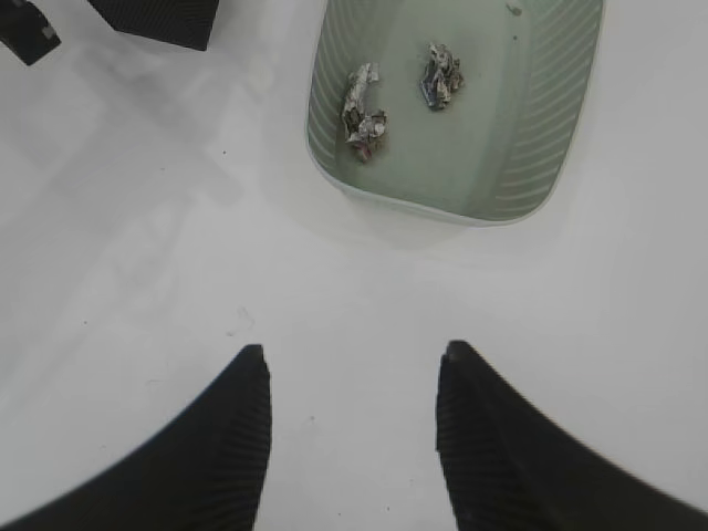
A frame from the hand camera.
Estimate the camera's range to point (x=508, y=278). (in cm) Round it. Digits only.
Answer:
39
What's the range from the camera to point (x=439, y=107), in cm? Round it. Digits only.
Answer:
40
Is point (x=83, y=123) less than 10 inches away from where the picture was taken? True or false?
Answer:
False.
